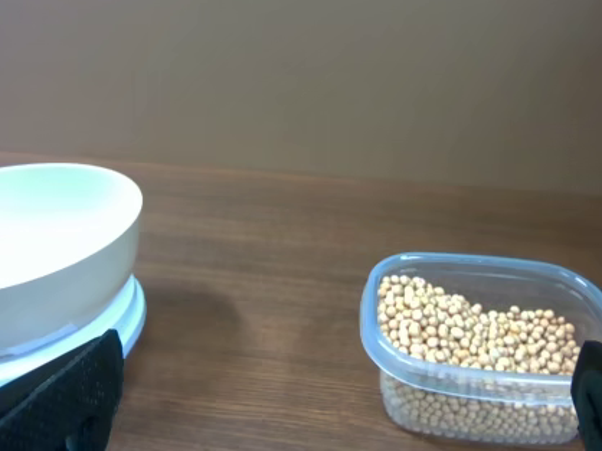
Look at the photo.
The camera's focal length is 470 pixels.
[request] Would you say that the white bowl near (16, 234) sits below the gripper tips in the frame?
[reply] no
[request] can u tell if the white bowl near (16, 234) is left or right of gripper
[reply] left
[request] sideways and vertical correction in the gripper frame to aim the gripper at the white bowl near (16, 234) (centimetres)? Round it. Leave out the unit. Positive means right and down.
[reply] -26, 11
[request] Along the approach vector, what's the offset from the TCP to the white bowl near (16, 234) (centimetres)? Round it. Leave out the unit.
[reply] 24
